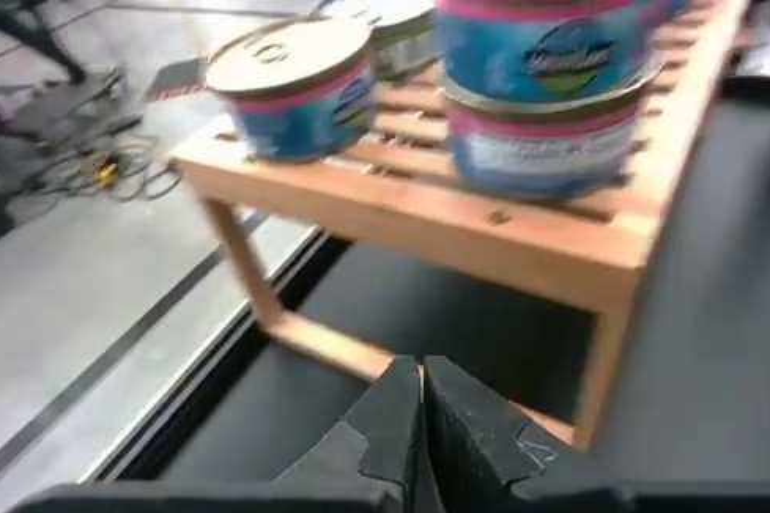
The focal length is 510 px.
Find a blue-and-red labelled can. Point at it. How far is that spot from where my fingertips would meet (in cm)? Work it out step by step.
Where the fingertips would meet: at (421, 377), depth ≈ 11.0 cm
Blue-and-red labelled can: at (292, 73), depth ≈ 23.5 cm
Forward = object depth − fingertip depth = 23.5 − 11.0 = 12.5 cm
Right of the fingertips ≈ -4.8 cm
Down from the fingertips ≈ -11.9 cm
Distance = √(forward² + right² + down²) = √(12.5² + (-4.8)² + (-11.9)²) = 17.9 cm
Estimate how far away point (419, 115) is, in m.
0.28
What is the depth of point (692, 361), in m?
0.33
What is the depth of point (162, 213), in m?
2.26
